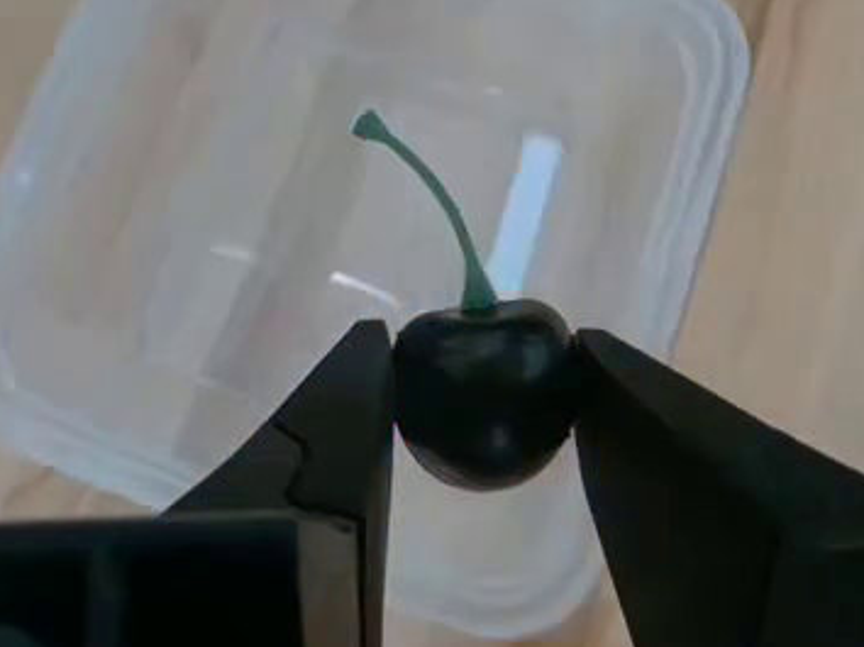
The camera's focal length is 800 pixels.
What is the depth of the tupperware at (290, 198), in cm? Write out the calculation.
Actual size ≈ 23.3 cm
Endpoints: (24, 113), (680, 323)
Apparent size = √((680 − 24)² + (323 − 113)²) = 689 px
Distance = focal length × actual size ÷ apparent size = 800 × 23.3 ÷ 689 = 27.1 cm
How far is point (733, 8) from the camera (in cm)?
27.4
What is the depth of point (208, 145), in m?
0.270
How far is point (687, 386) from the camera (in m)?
0.087
